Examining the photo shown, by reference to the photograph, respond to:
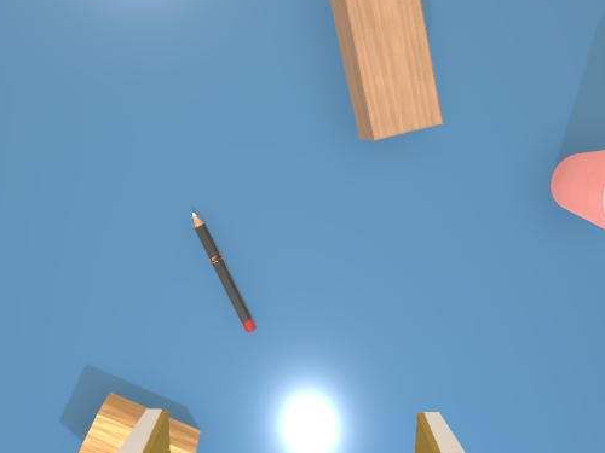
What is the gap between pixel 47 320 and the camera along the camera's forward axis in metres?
0.45

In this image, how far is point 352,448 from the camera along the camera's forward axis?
488 millimetres

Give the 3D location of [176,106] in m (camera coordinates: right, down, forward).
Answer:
(-0.099, -0.093, 0.425)

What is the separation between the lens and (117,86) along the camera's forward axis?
0.42 m

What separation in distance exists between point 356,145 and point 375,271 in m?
0.11

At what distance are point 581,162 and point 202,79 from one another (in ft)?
0.98

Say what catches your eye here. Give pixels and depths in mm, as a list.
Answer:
- block [384, 42]: 367 mm
- pencil [224, 274]: 442 mm

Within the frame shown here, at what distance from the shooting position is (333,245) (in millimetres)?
453

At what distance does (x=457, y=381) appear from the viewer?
483 mm

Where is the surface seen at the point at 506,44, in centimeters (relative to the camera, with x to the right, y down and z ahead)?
(16.1, -14.4, 43.4)

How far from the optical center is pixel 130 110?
16.66 inches

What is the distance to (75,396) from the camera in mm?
461

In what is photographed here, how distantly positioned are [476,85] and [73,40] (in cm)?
31.4

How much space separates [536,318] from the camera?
0.48 metres
